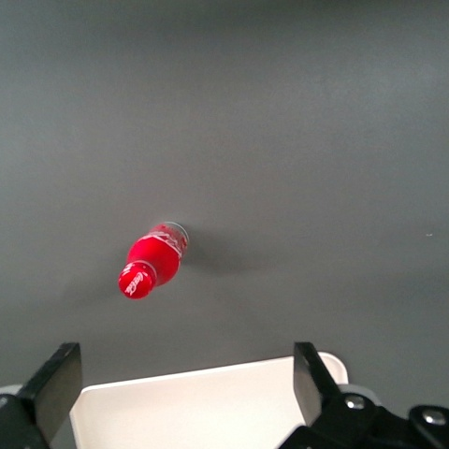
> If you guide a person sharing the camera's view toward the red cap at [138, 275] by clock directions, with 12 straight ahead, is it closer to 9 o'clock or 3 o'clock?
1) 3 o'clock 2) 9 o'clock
2
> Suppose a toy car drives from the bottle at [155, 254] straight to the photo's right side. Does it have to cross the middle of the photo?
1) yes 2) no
1
